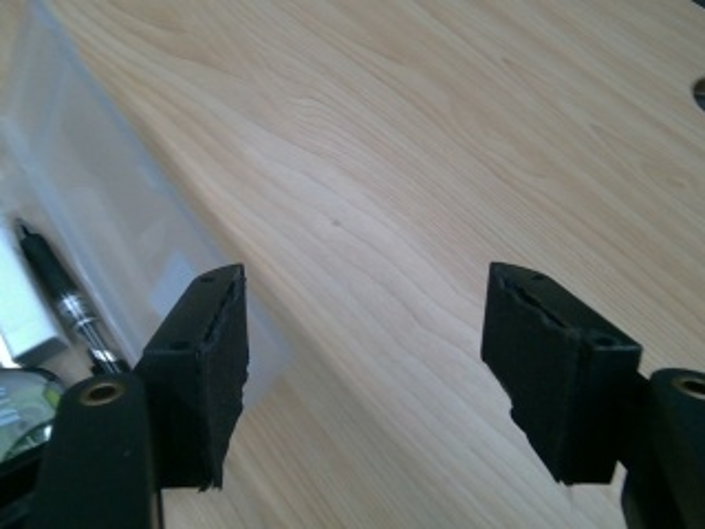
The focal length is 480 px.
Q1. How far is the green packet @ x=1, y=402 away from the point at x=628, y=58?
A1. Around 434 mm

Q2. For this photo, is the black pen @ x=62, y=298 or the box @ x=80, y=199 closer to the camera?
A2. The black pen

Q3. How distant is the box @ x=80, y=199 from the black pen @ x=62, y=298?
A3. Around 63 mm

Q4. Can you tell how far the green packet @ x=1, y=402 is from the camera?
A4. Around 190 mm

